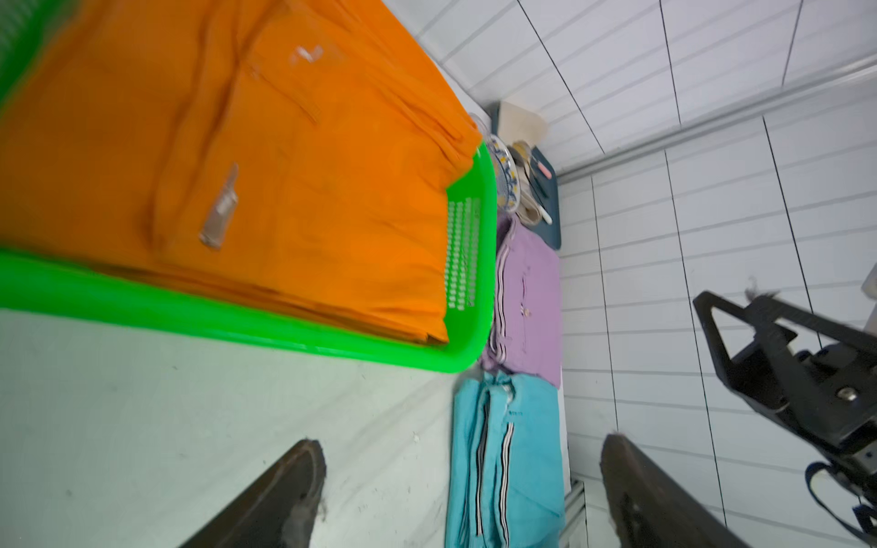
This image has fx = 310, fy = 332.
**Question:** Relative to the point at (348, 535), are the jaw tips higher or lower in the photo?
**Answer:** Higher

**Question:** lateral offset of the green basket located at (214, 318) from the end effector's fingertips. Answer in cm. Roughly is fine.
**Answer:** 11 cm to the left

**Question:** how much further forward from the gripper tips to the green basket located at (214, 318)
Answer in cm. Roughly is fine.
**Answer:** About 7 cm

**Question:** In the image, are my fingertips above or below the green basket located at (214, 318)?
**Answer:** Below

